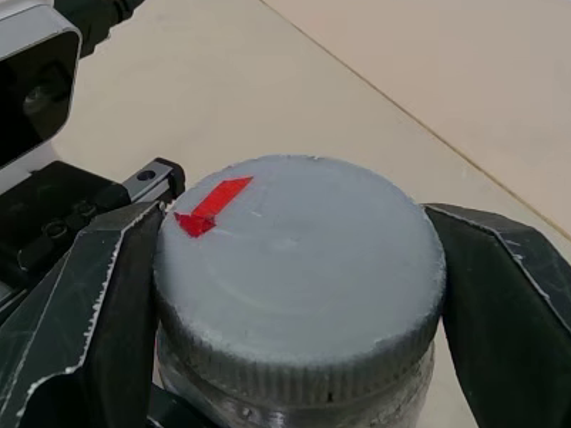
Query: 43 inches — is the spot at (312, 46) closer than that to the camera? Yes or no?
Result: Yes
Query: 10 inches — is the spot at (50, 115) closer than that to the camera? Yes or no?
Result: Yes
Query: 1.6 inches — is the spot at (100, 268) closer than that to the camera? Yes or no?
Result: No
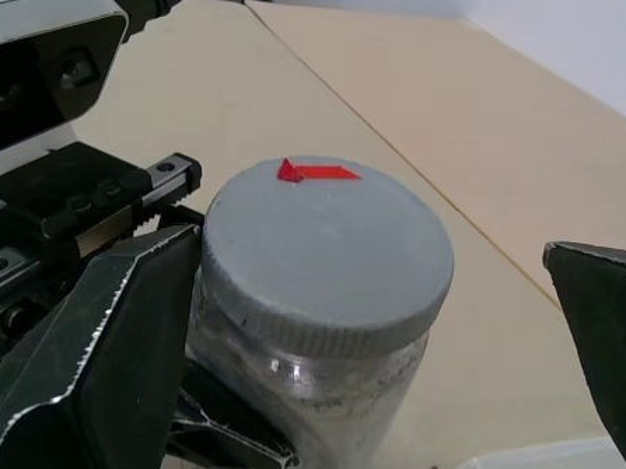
Query: 2.7 inches — is the spot at (116, 213) closer than that to the camera? Yes or no?
Result: No
Query: 9 inches — is the spot at (496, 272) closer than that to the camera? Yes or no?
Result: No
Query: 10 inches — is the spot at (132, 175) closer than that to the camera? Yes or no?
Result: Yes
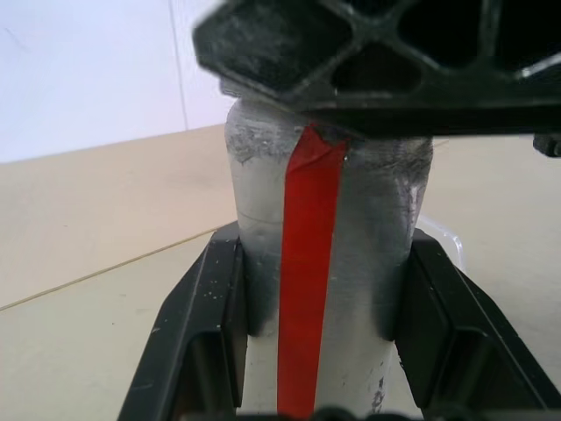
Query: 20 inches — is the spot at (89, 280) closer than that to the camera? Yes or no?
Result: Yes
Query: 23 inches — is the spot at (24, 282) closer than that to the camera? Yes or no?
Result: Yes
Query: 6 inches — is the spot at (273, 114) closer than that to the camera? Yes or no?
Result: Yes
